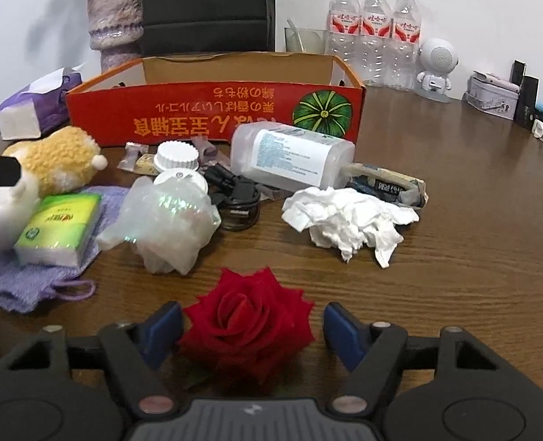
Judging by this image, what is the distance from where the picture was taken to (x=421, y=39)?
57.2 cm

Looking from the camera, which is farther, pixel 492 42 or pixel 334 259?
pixel 492 42

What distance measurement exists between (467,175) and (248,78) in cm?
36.2

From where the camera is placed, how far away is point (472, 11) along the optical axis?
508 millimetres

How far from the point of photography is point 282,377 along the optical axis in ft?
0.459

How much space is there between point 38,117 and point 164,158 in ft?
0.931

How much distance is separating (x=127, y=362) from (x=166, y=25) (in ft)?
2.135

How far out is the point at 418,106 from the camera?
1.715 feet

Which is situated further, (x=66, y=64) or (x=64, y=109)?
(x=66, y=64)

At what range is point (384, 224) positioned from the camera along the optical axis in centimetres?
20.1

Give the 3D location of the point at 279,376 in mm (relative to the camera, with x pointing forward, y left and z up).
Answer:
(140, -4, -72)

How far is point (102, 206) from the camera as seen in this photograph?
23.2 cm

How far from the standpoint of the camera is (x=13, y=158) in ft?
0.504

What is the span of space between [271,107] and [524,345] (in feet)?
0.953

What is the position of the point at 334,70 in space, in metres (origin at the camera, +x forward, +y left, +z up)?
(0.467, -0.100, 0.232)

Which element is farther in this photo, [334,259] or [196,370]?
[334,259]

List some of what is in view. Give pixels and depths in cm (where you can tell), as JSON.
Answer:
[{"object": "plush toy", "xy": [49, 163], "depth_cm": 22.1}, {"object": "clear plastic bottle", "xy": [293, 157]}, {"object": "purple knitted cloth", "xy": [14, 287], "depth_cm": 14.5}, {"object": "orange cardboard box", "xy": [218, 115], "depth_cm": 31.5}, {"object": "vase", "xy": [116, 21], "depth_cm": 52.9}, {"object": "black cable", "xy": [236, 199]}]

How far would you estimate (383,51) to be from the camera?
0.572 metres
